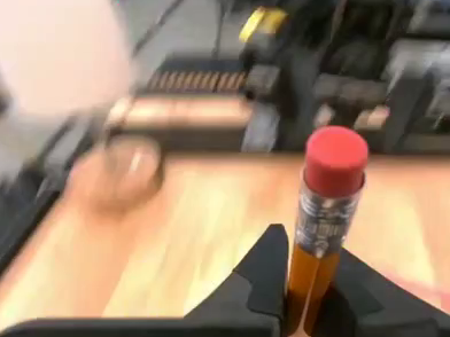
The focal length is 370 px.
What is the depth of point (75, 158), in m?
0.62
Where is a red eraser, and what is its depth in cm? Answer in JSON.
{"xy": [338, 150], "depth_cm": 5.3}
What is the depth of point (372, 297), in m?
0.06
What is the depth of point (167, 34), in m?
3.41
